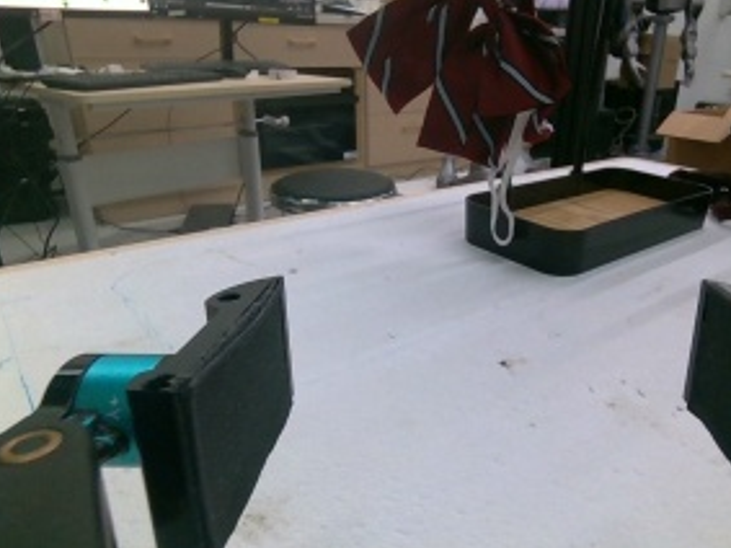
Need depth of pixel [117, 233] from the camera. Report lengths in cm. 241 cm
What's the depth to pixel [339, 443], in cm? 20 cm
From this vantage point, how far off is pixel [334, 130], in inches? 119 in
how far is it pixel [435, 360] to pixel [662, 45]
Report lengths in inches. 149 in
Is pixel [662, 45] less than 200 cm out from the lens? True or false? false
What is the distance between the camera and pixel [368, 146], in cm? 309 cm
